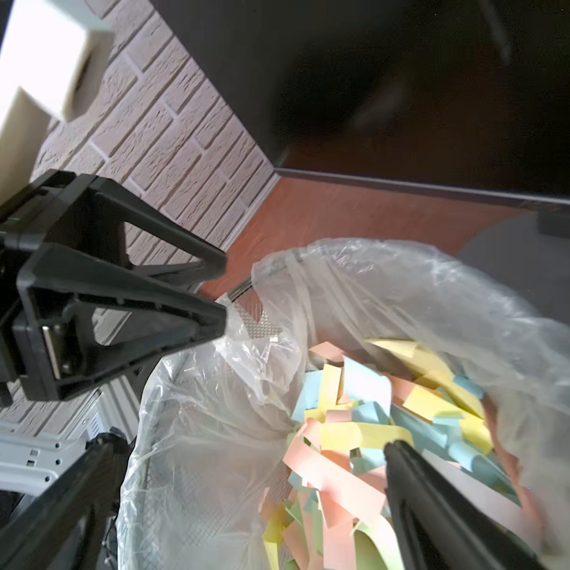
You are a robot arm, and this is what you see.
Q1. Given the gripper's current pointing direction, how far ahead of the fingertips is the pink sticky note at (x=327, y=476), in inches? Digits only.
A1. 3.1

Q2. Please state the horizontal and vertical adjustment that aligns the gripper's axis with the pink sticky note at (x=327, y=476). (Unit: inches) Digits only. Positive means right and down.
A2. [2.0, 4.8]

